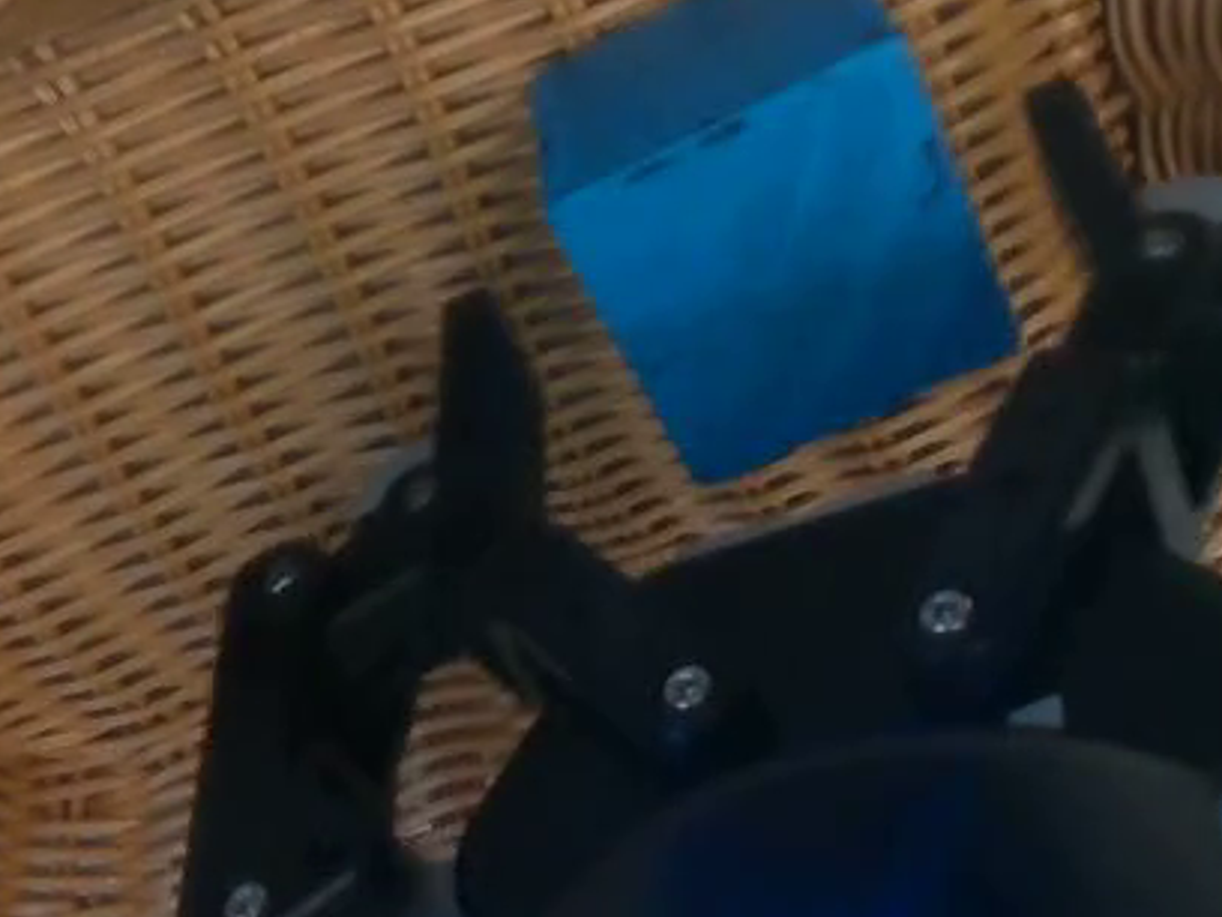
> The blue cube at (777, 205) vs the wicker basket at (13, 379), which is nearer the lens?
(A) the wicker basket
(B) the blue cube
(B)
